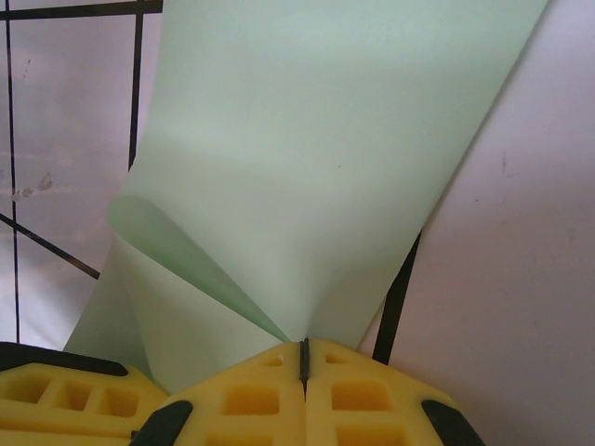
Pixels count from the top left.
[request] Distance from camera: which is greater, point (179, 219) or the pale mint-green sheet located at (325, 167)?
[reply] Point (179, 219)
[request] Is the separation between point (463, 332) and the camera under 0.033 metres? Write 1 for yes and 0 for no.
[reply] 0
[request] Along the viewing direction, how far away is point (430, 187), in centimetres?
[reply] About 8 centimetres
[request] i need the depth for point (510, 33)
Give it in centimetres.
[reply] About 6 centimetres
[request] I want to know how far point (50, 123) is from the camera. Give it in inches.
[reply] About 6 inches
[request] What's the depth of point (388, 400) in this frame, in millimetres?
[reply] About 66 millimetres
